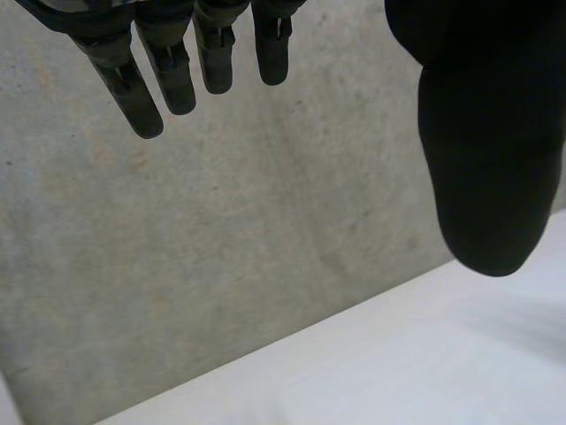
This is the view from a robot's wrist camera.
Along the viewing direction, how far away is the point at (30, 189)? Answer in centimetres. approximately 58.4 cm
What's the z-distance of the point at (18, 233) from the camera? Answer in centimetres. approximately 58.0 cm
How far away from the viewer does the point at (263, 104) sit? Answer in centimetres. approximately 67.5 cm
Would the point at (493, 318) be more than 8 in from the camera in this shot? yep
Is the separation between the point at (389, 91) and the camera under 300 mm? nope
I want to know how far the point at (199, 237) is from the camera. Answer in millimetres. approximately 646 mm
